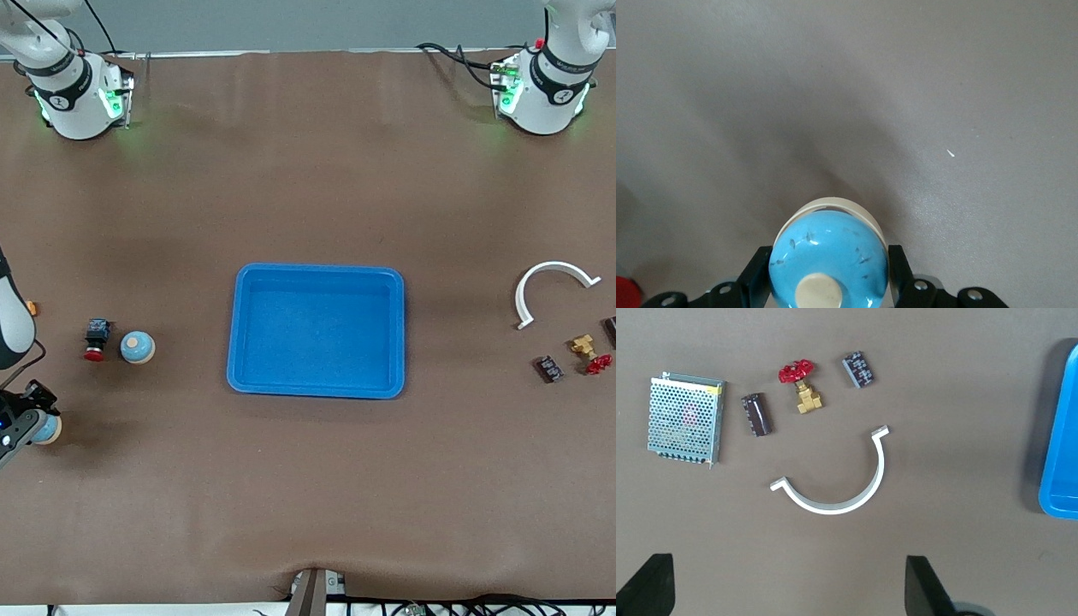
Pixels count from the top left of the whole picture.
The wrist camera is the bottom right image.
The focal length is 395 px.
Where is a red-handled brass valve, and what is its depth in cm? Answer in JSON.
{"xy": [802, 383], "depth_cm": 56.6}
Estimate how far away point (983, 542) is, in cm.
62.5
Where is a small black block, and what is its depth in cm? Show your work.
Location: (857, 369)
Endpoints: (850, 353), (866, 385)
Size in pixels = √((866 − 850)² + (385 − 353)²) = 36 px
Physical size ≈ 5.0 cm
Distance = focal length × physical size / size in pixels = 395 × 5.0 / 36 = 54.9 cm
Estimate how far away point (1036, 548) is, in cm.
62.1
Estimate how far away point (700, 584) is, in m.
0.671
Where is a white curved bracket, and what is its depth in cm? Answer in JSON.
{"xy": [835, 509], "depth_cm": 60.9}
